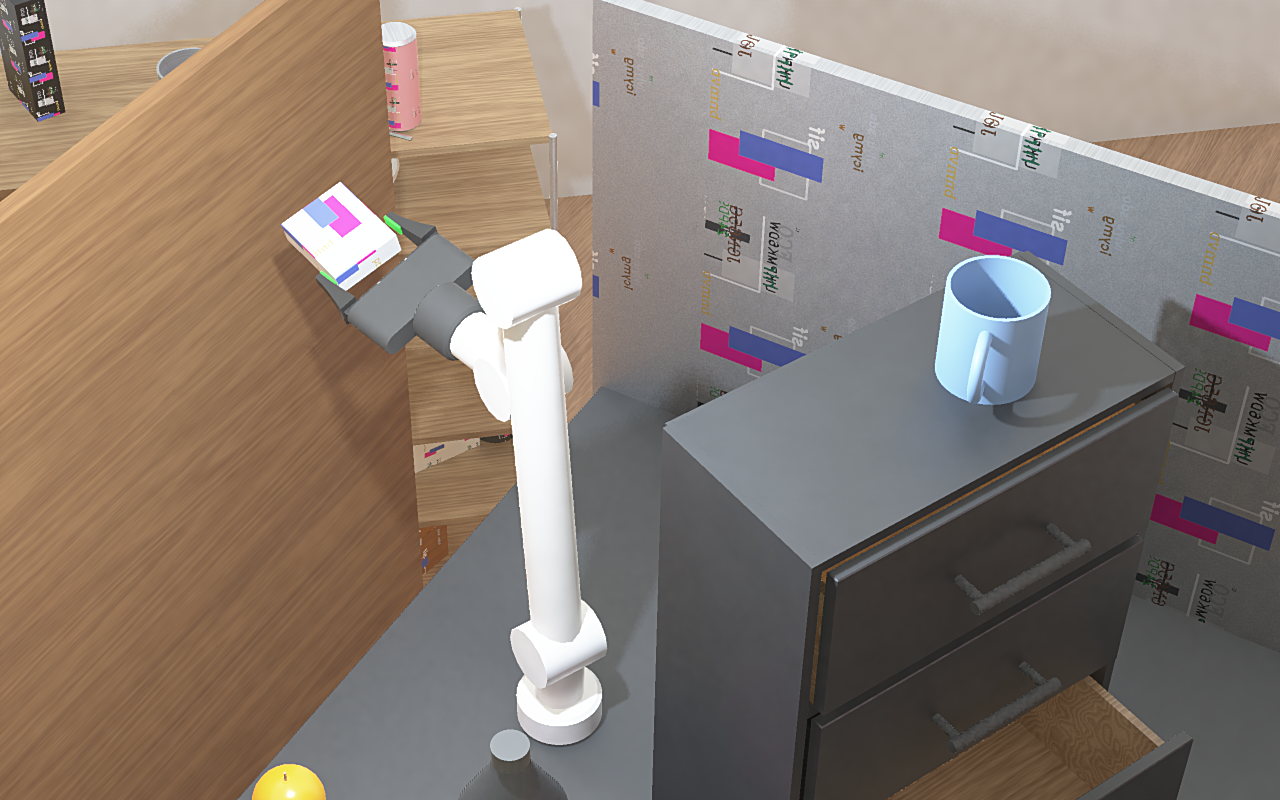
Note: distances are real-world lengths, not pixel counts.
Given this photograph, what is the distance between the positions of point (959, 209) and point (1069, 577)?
405 millimetres

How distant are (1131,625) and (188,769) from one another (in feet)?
3.460

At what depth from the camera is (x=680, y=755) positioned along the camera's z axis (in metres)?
1.878

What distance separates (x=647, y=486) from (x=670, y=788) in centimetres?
47.1

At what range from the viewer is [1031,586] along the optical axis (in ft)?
5.757

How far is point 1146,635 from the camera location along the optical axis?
2.181m

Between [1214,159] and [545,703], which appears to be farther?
[1214,159]

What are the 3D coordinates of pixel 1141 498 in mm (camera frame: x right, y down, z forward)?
(401, 79, 1784)

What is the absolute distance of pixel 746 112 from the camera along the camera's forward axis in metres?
2.103

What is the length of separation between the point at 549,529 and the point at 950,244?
0.474 meters

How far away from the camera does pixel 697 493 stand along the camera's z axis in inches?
65.42

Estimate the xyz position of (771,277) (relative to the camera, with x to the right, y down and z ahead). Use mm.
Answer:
(131, -122, 2214)

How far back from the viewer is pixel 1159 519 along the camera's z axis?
7.031 ft

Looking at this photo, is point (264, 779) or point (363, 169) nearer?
point (264, 779)

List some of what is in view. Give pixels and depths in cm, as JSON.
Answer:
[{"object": "box", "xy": [341, 236], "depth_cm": 206.0}]

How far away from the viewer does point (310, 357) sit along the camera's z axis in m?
2.420

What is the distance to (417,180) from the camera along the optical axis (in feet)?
9.844
